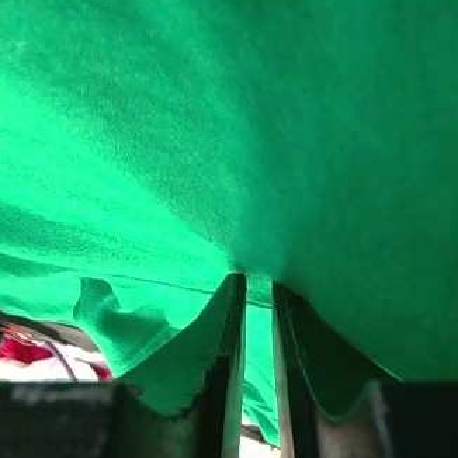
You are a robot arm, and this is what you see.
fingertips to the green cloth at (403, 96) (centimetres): 7.3
